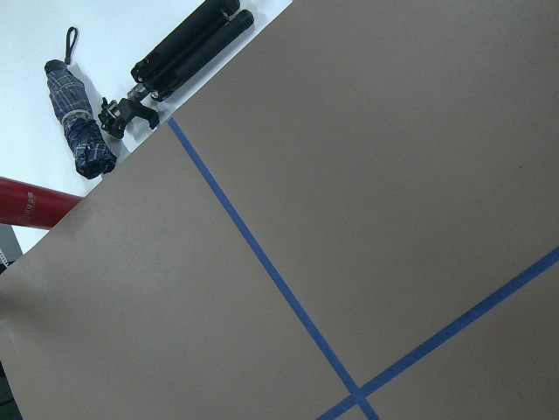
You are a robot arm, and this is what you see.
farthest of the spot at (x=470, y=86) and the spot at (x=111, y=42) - the spot at (x=111, y=42)
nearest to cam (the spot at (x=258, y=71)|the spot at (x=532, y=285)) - the spot at (x=532, y=285)
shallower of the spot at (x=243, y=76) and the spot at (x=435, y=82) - the spot at (x=435, y=82)
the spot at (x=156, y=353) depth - 48.7 cm
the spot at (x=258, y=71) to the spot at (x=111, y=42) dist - 37.1 cm
